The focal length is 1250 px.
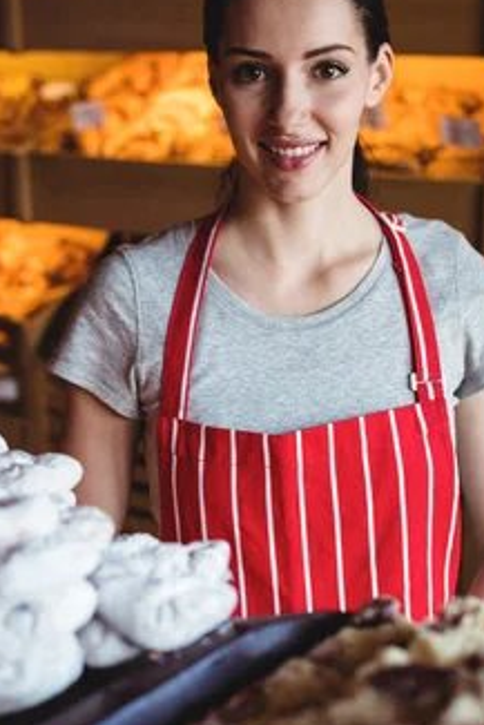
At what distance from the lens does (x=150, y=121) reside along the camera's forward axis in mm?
3706

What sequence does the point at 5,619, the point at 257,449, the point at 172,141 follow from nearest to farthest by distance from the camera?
1. the point at 5,619
2. the point at 257,449
3. the point at 172,141

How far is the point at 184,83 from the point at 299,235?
2220mm

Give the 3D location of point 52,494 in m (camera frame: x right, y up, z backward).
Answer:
(-0.17, -0.12, -1.13)

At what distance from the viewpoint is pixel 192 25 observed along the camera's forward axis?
138 inches

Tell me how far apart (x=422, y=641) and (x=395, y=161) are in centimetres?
238

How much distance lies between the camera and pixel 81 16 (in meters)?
3.73

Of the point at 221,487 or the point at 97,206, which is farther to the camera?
the point at 97,206

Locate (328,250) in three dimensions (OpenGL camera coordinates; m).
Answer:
(0.12, 0.16, -1.75)

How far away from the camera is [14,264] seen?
4161 mm

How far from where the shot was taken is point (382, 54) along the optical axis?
1722 mm

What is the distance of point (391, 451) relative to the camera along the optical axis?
1.68m

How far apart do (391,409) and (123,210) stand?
2.12m

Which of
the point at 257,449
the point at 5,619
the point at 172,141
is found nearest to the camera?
the point at 5,619

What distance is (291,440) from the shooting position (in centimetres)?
165

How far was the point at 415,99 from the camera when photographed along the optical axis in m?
3.46

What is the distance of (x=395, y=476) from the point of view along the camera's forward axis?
5.54ft

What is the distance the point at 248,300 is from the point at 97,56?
9.35 ft

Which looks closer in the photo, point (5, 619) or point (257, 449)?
point (5, 619)

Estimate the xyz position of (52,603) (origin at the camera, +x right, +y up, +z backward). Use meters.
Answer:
(-0.15, -0.19, -0.99)

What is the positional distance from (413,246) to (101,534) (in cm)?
87

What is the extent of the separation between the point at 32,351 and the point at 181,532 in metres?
2.16
